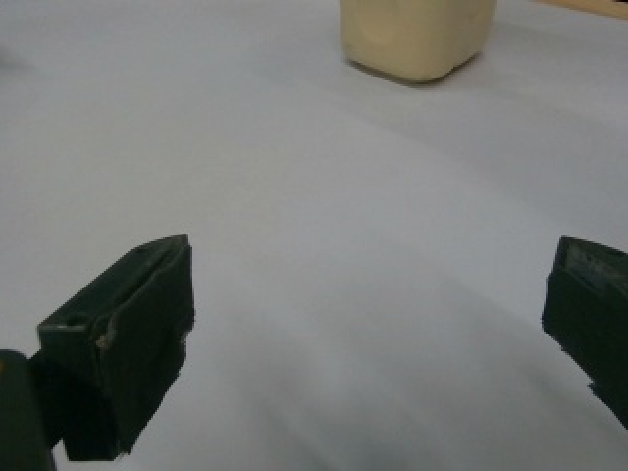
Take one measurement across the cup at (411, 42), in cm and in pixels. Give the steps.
True size ≈ 9.4 cm
Opposite edges: (342, 42), (485, 42)
Size in the image = 485 - 342 = 143 px
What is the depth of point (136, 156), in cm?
24.3
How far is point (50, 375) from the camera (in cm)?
6.2
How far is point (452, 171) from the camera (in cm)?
21.4
